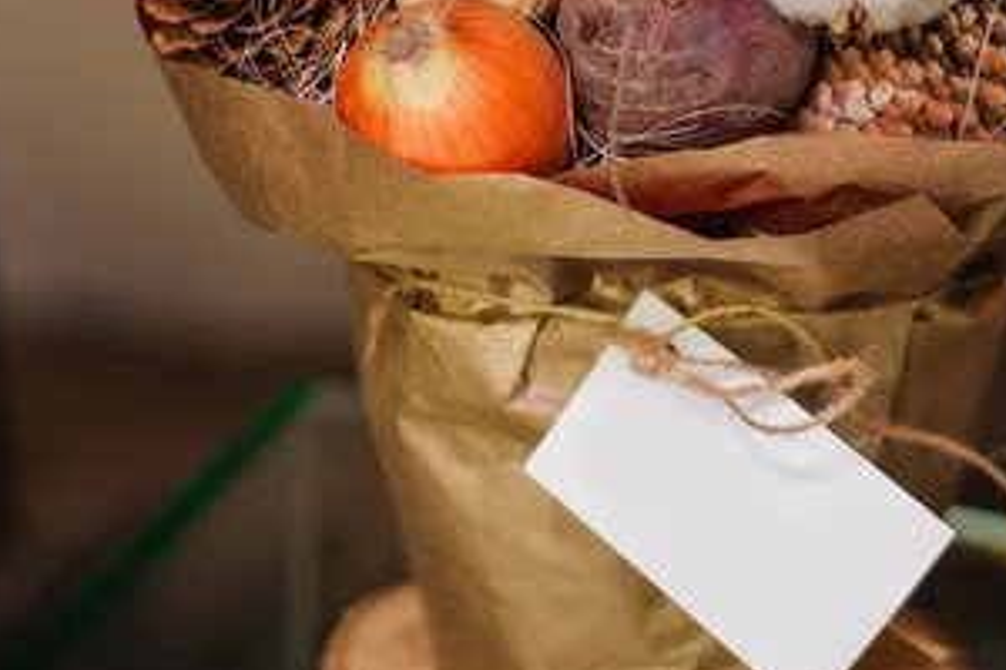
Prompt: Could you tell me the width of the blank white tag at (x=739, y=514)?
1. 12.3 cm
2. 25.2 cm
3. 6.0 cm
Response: 3.

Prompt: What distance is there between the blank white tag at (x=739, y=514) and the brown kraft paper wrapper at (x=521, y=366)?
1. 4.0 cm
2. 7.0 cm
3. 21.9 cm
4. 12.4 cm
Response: 2.

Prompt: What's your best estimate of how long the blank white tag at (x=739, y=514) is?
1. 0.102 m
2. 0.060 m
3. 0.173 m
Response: 1.

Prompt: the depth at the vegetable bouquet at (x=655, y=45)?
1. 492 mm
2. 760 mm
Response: 2.

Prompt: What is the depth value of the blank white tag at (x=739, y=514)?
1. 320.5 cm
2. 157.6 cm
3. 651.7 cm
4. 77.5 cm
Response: 4.

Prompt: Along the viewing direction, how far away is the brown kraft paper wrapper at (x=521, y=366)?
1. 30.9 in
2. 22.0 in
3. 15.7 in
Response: 1.

